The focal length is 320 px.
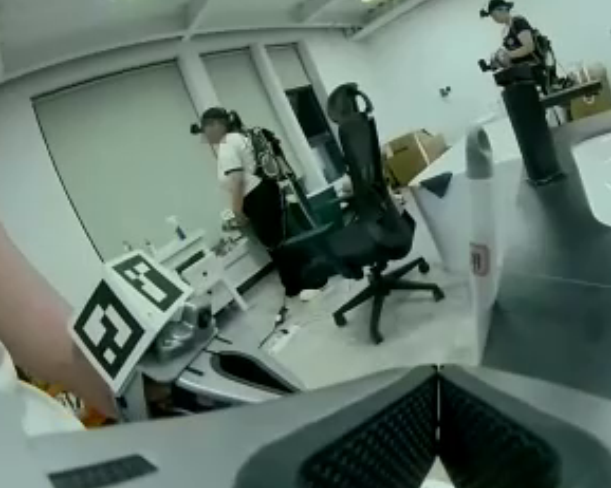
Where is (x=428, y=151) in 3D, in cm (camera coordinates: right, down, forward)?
(148.2, -117.9, 372.9)

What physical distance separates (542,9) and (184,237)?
476.7 cm

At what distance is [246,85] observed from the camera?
3.81m

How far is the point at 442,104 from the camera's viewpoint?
4137 millimetres

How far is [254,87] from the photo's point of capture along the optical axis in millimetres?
3867

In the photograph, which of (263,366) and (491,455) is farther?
(263,366)

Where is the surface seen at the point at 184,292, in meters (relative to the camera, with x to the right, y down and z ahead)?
(-0.107, 0.043, 0.303)

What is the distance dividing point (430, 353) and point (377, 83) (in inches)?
182.66

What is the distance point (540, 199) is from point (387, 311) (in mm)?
1468

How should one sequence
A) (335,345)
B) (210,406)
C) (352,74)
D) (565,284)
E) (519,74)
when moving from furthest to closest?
(352,74) → (335,345) → (519,74) → (210,406) → (565,284)

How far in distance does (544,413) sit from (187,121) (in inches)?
151.93

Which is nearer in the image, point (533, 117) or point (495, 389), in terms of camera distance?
point (495, 389)

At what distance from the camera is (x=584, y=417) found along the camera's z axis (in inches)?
2.06

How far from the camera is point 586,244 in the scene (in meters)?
0.21

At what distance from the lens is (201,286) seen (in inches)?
104.58

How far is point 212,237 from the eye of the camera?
3534 millimetres

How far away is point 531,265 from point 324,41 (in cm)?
498.6

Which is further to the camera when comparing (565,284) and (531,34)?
(531,34)

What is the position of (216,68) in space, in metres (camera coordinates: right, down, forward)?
(-1.136, -1.936, 3.595)

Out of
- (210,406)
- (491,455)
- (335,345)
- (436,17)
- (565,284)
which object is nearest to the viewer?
(491,455)

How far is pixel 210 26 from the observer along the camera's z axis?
320.3cm

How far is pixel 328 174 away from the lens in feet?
14.81

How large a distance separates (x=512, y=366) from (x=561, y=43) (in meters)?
4.61
